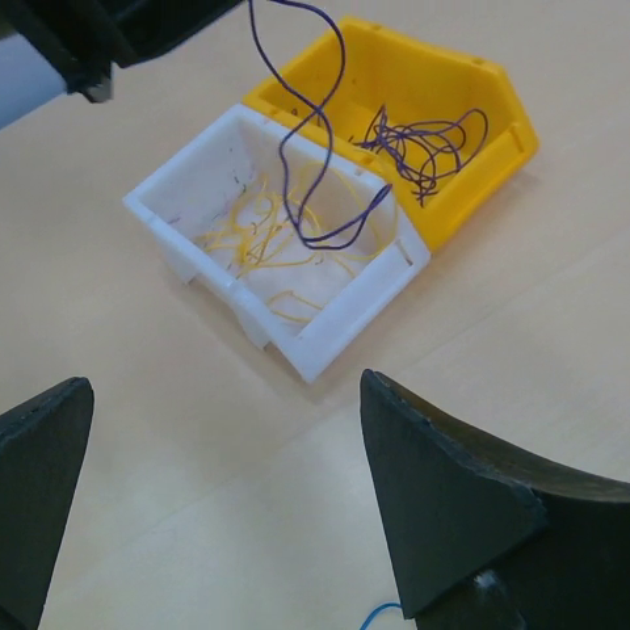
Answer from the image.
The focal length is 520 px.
The arm's lateral step to align the jaws with the white bin at <189, 196> is 1.4 inches left.
Laterally, the yellow bin at <425, 82> lies away from the gripper tips by 5.7 inches right.
The forward distance from the fingertips along the gripper's axis to the yellow bin at <425, 82> is 12.0 inches.
The approach depth from the fingertips to the white bin at <189, 196> is about 9.8 inches.
